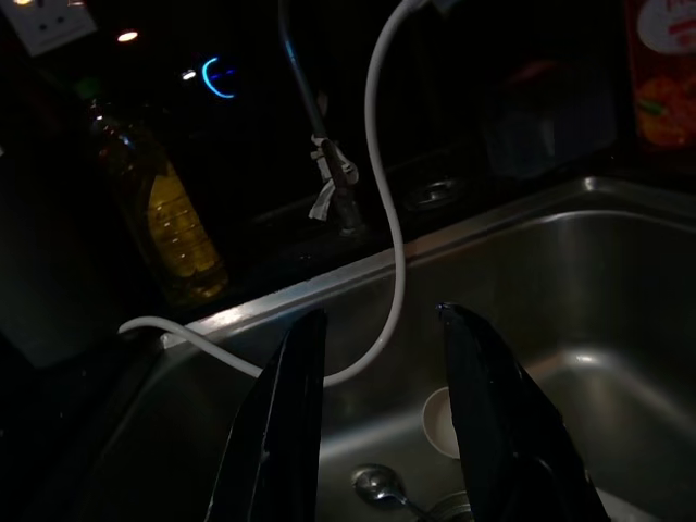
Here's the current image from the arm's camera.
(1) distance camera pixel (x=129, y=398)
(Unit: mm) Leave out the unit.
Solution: 406
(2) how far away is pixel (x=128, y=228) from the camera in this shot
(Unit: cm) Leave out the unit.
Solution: 50.1
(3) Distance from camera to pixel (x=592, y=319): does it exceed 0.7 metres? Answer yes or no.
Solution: no
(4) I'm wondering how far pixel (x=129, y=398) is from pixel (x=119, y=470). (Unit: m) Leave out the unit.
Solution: 0.074
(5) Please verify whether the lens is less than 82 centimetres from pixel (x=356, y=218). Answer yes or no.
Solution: yes
